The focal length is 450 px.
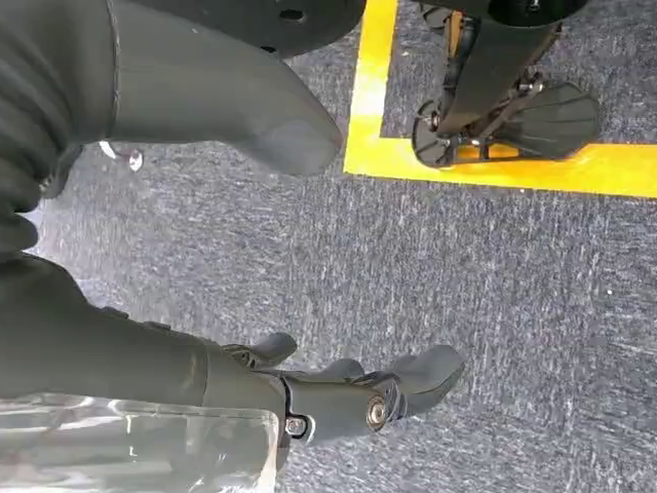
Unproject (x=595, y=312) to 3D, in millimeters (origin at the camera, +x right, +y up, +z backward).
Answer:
(333, -83, -538)

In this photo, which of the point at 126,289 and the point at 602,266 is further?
the point at 126,289

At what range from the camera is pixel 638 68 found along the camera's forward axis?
512 mm

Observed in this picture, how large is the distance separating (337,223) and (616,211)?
41.0 centimetres

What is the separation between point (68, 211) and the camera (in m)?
1.30

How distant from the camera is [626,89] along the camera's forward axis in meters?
0.52

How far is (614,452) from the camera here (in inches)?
20.68

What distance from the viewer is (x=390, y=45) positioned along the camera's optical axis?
2.305 ft

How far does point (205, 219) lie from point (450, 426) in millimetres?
628

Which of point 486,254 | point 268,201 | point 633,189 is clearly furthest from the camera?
point 268,201

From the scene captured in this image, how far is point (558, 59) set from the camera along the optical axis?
560mm

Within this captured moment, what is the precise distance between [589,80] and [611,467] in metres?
0.48

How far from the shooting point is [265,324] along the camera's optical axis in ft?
2.80

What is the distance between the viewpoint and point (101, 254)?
119.5 centimetres

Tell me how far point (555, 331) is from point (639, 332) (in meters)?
0.09

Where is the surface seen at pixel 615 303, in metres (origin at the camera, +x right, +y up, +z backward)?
(0.350, -0.070, -0.526)

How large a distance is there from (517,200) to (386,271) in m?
0.22

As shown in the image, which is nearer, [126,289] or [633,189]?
[633,189]

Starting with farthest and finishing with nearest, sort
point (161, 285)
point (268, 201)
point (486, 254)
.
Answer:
point (161, 285) > point (268, 201) > point (486, 254)

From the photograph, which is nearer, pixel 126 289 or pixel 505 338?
pixel 505 338

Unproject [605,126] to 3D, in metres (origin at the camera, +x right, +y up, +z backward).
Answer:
(0.340, 0.147, -0.531)

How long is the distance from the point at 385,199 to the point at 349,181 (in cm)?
7.7

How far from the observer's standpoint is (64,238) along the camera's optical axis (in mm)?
1311
